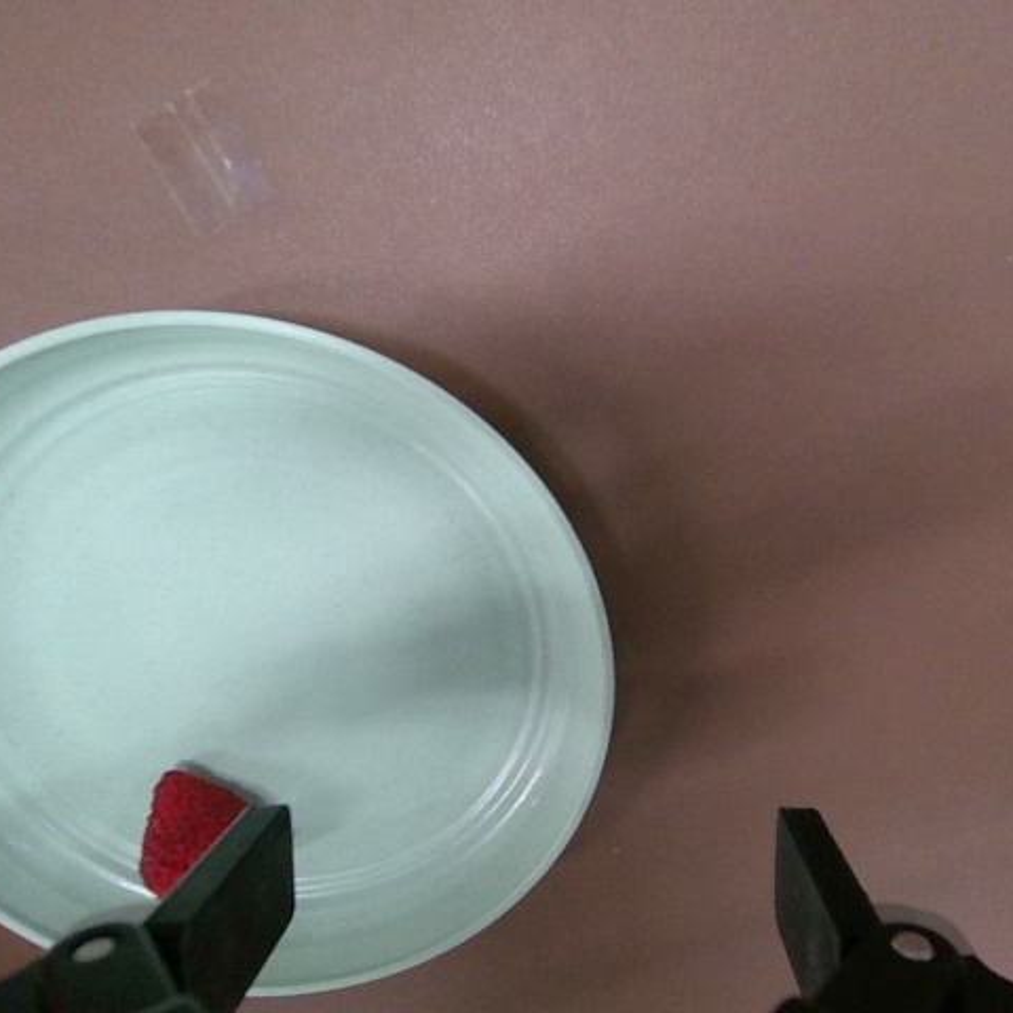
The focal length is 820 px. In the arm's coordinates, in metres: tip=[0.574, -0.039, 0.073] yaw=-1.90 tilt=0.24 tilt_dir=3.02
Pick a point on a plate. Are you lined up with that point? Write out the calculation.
Plate: at (218, 543)
Going straight down, the gripper lands at: (539, 658)
Gap right in the picture: about -0.086 m
Gap up in the picture: about 0.036 m
Picture right, in the arm's axes = (cos(yaw), sin(yaw)) = (cos(-1.90), sin(-1.90)) = (-0.323, -0.946)
Picture up, in the arm's axes = (-sin(yaw), cos(yaw)) = (0.946, -0.323)
Move = gap right * picture right + gap up * picture up = -0.086 * (-0.323, -0.946) + 0.036 * (0.946, -0.323) = (0.062, 0.070) m
New position = tip + move = (0.574, -0.039) + (0.062, 0.070) = (0.636, 0.031) m
Distance to move = sqrt(0.062^2 + 0.070^2) = 0.094 m
Lined up (within 0.02 m)? 0.094 >= 0.02, so no
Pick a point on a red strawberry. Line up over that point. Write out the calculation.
Red strawberry: at (195, 811)
Going straight down, the gripper lands at: (539, 658)
Gap right in the picture: about -0.098 m
Gap up in the picture: about -0.037 m
Picture right, in the arm's axes = (cos(yaw), sin(yaw)) = (cos(-1.90), sin(-1.90)) = (-0.323, -0.946)
Picture up, in the arm's axes = (-sin(yaw), cos(yaw)) = (0.946, -0.323)
Move = gap right * picture right + gap up * picture up = -0.098 * (-0.323, -0.946) + (-0.037) * (0.946, -0.323) = (-0.003, 0.105) m
New position = tip + move = (0.574, -0.039) + (-0.003, 0.105) = (0.571, 0.066) m
Distance to move = sqrt((-0.003)^2 + 0.105^2) = 0.105 m
Lined up already (within 0.02 m)? 0.105 >= 0.02, so no
